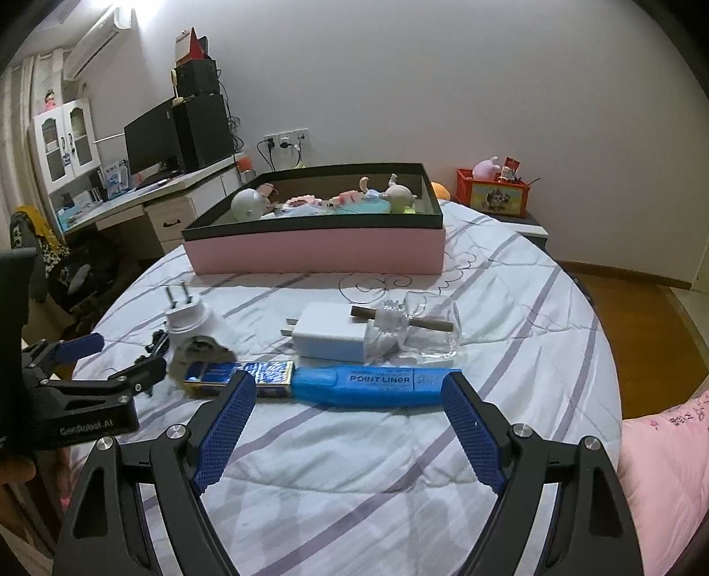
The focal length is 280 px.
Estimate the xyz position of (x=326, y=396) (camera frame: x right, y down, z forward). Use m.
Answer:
(-0.016, 0.061, 0.150)

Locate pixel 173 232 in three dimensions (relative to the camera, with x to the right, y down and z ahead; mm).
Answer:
(-805, -261, 1036)

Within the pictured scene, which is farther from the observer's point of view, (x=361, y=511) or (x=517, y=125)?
(x=517, y=125)

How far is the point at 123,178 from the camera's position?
139.2cm

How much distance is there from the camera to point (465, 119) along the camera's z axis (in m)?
1.07

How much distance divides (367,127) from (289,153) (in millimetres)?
417

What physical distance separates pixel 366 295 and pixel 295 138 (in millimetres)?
1301

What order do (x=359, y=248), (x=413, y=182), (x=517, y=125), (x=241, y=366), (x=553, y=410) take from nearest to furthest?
(x=553, y=410) < (x=241, y=366) < (x=359, y=248) < (x=413, y=182) < (x=517, y=125)

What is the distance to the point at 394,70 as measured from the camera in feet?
3.23

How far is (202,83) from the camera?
0.89m

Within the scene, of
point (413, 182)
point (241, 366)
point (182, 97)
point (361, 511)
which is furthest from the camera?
point (182, 97)

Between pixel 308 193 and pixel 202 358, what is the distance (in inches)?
13.68

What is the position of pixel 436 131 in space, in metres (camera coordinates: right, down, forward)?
(0.395, -0.750, 1.134)

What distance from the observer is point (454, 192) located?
129.8 cm

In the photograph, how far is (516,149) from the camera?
3.595 feet

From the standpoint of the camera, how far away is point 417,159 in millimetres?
1234

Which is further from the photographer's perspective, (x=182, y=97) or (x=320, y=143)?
(x=320, y=143)

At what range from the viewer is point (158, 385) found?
162 millimetres

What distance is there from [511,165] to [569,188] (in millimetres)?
421

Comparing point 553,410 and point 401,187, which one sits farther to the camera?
point 401,187

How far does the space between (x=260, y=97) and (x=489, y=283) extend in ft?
4.75

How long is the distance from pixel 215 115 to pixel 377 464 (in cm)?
148.3

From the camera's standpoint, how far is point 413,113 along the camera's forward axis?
110.0 centimetres
